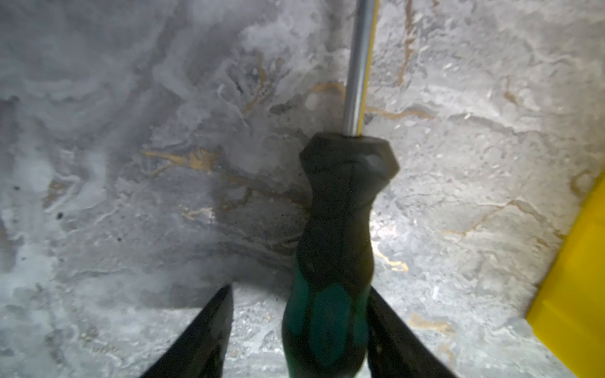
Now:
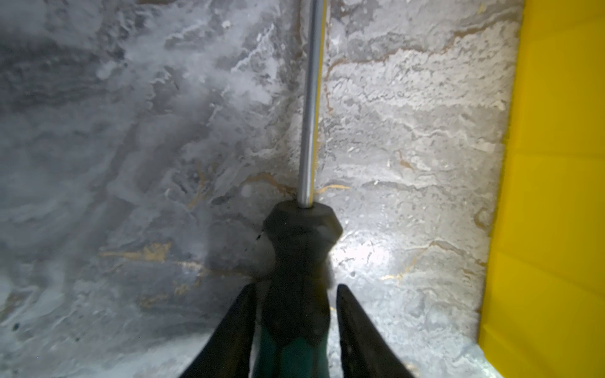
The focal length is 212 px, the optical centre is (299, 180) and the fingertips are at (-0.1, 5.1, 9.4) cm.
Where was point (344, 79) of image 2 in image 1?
out of view
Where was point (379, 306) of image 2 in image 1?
[432, 261]
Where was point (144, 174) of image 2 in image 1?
[195, 62]
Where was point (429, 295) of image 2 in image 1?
[489, 260]
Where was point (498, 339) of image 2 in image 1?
[559, 315]
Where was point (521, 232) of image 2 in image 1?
out of view
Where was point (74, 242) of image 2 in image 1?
[116, 133]
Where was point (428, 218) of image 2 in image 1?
[516, 172]
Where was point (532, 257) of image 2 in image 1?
out of view
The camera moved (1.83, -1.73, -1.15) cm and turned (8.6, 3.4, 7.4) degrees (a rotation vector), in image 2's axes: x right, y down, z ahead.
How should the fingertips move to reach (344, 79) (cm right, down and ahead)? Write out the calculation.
Match in image 1: out of view, so can't triangulate
Depth ≈ 8.2 cm
Right of the camera ≈ 1.8 cm
Down from the camera ≈ -3.7 cm
From the fingertips = (right, down, depth) - fingertips = (1.8, -3.7, 8.2) - (-0.1, 5.1, 9.4) = (1.9, -8.8, -1.2) cm
Would closing now pinch that exact spot? no
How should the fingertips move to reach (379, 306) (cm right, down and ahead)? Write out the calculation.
Match in image 1: (432, 261)
Lens distortion: small
With the camera's turn undone = (432, 261) rotated by (-8.6, -3.4, -7.4) degrees = (434, 278)
Disparity in x = 434 - 379 = 55 px
Pixels from centre = 434 - 299 = 135 px
Depth = (focal length · move right - pixels from centre · move ahead) / disparity = (212 · 1.83 - 135 · (-1.15)) / 55 = (387.96 - (-155.25)) / 55 = 543.21 / 55 = 9.9 cm
Right of the camera ≈ 3.7 cm
Down from the camera ≈ 5.5 cm
From the fingertips = (right, down, depth) - fingertips = (3.7, 5.5, 9.9) - (-0.1, 5.1, 9.4) = (3.8, 0.4, 0.5) cm
Would closing now pinch that exact spot? maybe
